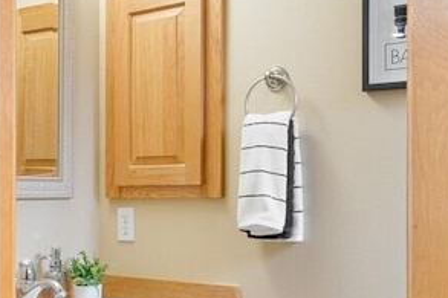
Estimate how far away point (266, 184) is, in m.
2.09
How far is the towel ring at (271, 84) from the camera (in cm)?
222.1
